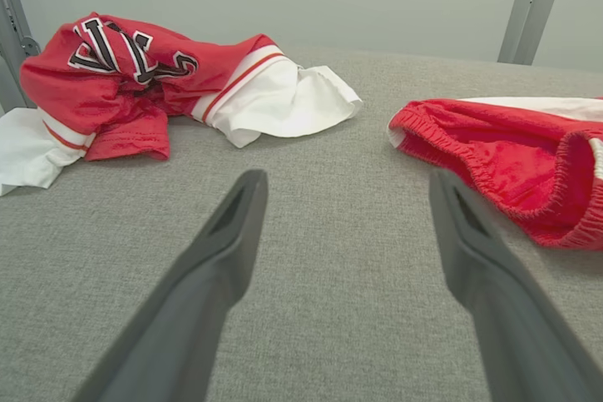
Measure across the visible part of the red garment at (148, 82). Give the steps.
Real size ≈ 9.3 cm
Edges: (139, 152), (156, 25)
Apparent size = sqrt((156 - 139)^2 + (152 - 25)^2) = 128 px
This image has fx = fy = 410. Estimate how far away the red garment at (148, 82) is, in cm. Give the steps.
Distance = focal length * real size / apparent size = 410 * 9.3 / 128 = 29.8 cm
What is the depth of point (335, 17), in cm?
79.0
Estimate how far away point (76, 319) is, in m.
0.201
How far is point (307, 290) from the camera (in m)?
0.219
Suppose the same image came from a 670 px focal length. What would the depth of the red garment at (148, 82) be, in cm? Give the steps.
Distance = focal length * real size / apparent size = 670 * 9.3 / 128 = 48.7 cm
